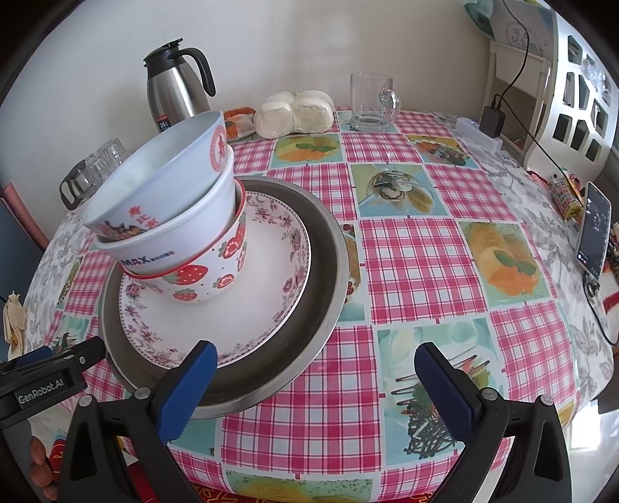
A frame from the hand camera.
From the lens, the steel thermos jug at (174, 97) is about 12.1 inches away.
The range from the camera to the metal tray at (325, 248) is 7.0 inches.
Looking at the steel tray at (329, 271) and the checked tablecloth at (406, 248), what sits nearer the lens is the steel tray.
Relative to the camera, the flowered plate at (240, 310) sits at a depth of 7.0 inches.
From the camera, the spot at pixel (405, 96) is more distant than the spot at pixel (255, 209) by 9.7 inches.
